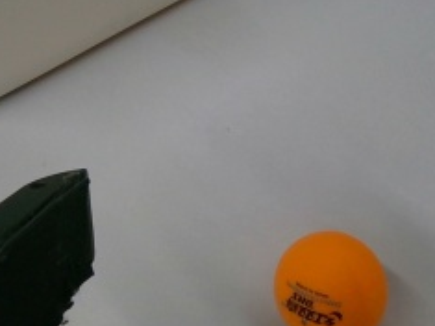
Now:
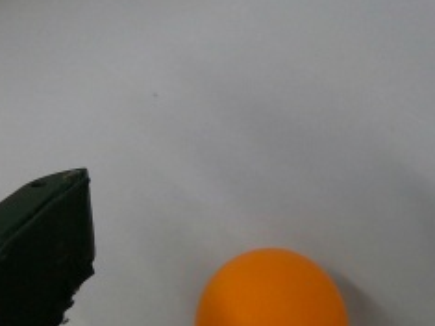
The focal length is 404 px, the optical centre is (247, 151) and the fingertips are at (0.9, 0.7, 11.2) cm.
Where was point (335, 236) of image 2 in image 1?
[375, 232]
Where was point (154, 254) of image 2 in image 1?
[231, 244]
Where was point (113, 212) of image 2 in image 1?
[195, 214]
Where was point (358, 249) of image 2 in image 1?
[392, 242]
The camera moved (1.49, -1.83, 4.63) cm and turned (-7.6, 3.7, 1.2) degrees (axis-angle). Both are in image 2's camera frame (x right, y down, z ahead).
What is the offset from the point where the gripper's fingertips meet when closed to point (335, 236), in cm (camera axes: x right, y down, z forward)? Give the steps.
Same point in image 1: (375, 232)
Lens distortion: small
Without the rotation = (375, 232) rotated by (7.6, -3.7, -1.2) degrees = (346, 174)
Disparity in y = 174 - 236 = -62 px
Pixels from centre = 174 - 151 = 23 px
Depth = (focal length · move down - pixels from centre · move ahead) / disparity = (404 · (-1.83) - 23 · 4.63) / (-62) = (-739.32 - 106.49) / (-62) = -845.81 / (-62) = 13.6 cm
Right of the camera = (x - centre x) · depth / focal length = (335 - 247) · 13.6 / 404 = 3.0 cm
Down from the camera = (y - centre y) · depth / focal length = (236 - 151) · 13.6 / 404 = 2.9 cm
Offset = (right, down, depth) - fingertips = (3.0, 2.9, 13.6) - (0.9, 0.7, 11.2) = (2.1, 2.2, 2.4) cm
Would closing now pinch that exact spot? no
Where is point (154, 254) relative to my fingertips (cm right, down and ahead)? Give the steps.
Same point in image 1: (231, 244)
Lens distortion: small
Without the rotation = (231, 244) rotated by (7.6, -3.7, -1.2) degrees = (207, 190)
Disparity in y = 190 - 254 = -64 px
Pixels from centre = 190 - 151 = 39 px
Depth = (focal length · move down - pixels from centre · move ahead) / disparity = (404 · (-1.83) - 39 · 4.63) / (-64) = (-739.32 - 180.57) / (-64) = -919.89 / (-64) = 14.4 cm
Right of the camera = (x - centre x) · depth / focal length = (154 - 247) · 14.4 / 404 = -3.3 cm
Down from the camera = (y - centre y) · depth / focal length = (254 - 151) · 14.4 / 404 = 3.7 cm
Offset = (right, down, depth) - fingertips = (-3.3, 3.7, 14.4) - (0.9, 0.7, 11.2) = (-4.2, 3.0, 3.2) cm
Would closing now pinch that exact spot? no
